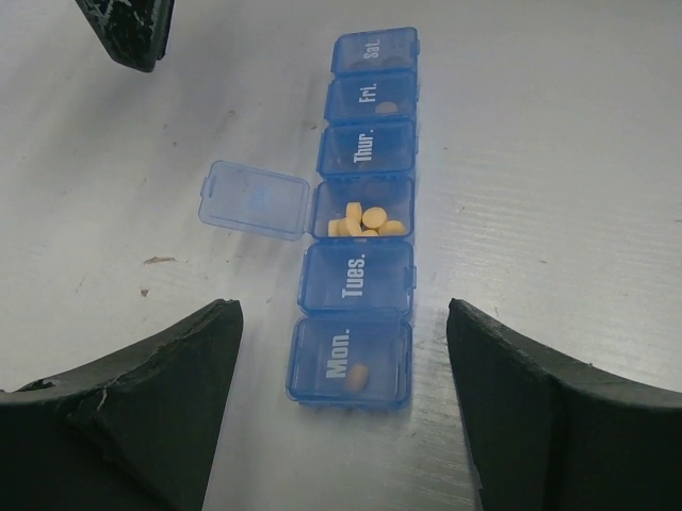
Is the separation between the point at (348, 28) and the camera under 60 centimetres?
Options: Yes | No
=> Yes
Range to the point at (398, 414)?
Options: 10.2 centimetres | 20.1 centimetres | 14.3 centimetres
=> 14.3 centimetres
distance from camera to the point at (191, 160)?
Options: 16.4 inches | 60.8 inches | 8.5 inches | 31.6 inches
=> 8.5 inches
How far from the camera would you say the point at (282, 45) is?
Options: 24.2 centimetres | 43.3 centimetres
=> 24.2 centimetres
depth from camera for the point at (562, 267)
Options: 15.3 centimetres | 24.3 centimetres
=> 15.3 centimetres
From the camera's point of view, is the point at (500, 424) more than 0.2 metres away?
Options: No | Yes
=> No
